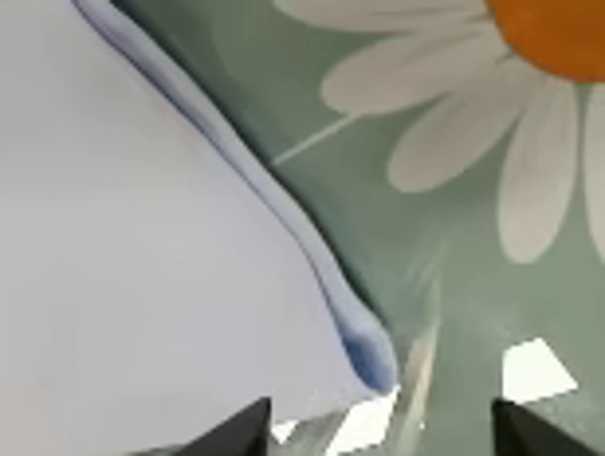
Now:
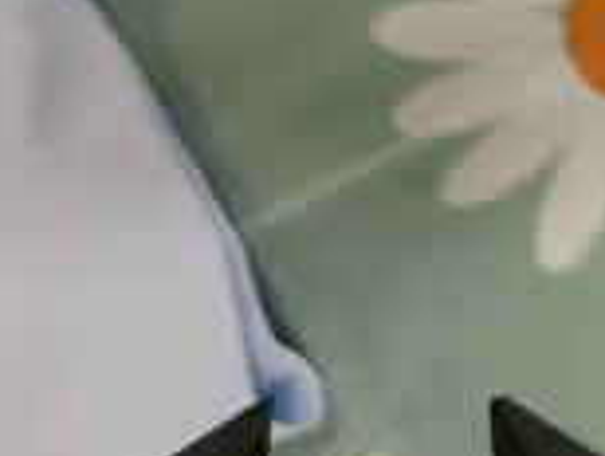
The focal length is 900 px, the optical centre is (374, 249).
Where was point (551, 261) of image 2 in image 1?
[519, 249]
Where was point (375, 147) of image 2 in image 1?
[324, 130]
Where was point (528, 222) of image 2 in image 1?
[489, 205]
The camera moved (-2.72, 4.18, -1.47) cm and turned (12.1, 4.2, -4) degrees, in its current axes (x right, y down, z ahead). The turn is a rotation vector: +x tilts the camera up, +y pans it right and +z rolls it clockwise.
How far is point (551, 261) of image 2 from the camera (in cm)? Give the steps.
Same point in image 1: (519, 249)
Lens distortion: small
Without the rotation = (519, 249) rotated by (-12.1, -4.2, 4) degrees = (447, 449)
Shift in y = 449 − 261 = 188 px
Pixels from centre = 449 − 249 = 200 px
Depth = (focal length × move down − pixels from centre × move ahead) / shift = (900 × 4.18 − 200 × (-1.47)) / 188 = (3762 − (-294)) / 188 = 4056 / 188 = 21.6 cm
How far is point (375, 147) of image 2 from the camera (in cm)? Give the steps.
Same point in image 1: (324, 130)
Lens distortion: small
Without the rotation = (324, 130) rotated by (-12.1, -4.2, 4) degrees = (260, 315)
Shift in y = 315 − 147 = 168 px
Pixels from centre = 315 − 249 = 66 px
Depth = (focal length × move down − pixels from centre × move ahead) / shift = (900 × 4.18 − 66 × (-1.47)) / 168 = (3762 − (-97.02)) / 168 = 3859.02 / 168 = 23.0 cm
